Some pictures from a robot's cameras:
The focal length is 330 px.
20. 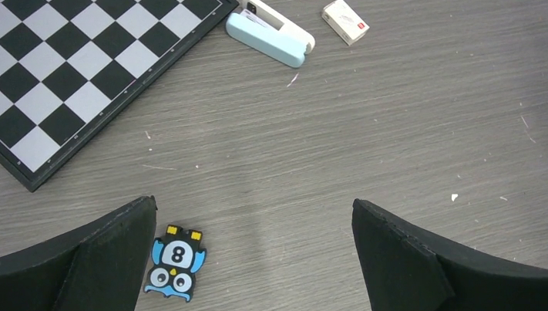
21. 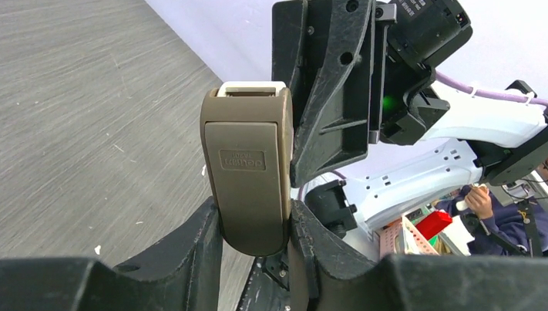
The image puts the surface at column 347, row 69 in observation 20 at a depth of 17 inches.
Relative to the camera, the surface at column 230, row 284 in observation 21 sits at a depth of 18 inches.
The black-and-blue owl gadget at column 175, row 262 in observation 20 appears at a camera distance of 13 inches.
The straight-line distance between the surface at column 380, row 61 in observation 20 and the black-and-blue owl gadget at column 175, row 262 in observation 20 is 14 inches.
